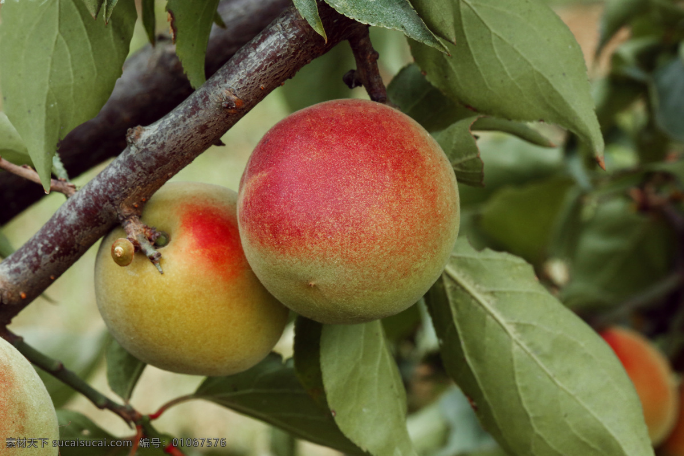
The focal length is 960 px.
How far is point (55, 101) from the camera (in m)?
0.220
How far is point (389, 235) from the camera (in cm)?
20.4
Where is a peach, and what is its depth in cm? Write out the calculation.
Pixel: (348, 211)
Edges: (338, 321), (358, 100)
Size in pixels = sqrt((358 - 338)**2 + (321 - 100)**2) = 222 px
Physical size ~ 4.9 cm
Depth = focal length * physical size / size in pixels = 960 * 4.9 / 222 = 21.2 cm
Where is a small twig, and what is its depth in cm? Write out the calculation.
Pixel: (366, 68)
Edges: (357, 33), (375, 100)
Size in pixels = sqrt((375 - 357)**2 + (100 - 33)**2) = 69 px
Physical size ~ 1.7 cm
Depth = focal length * physical size / size in pixels = 960 * 1.7 / 69 = 23.7 cm
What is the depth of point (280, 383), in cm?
27.3
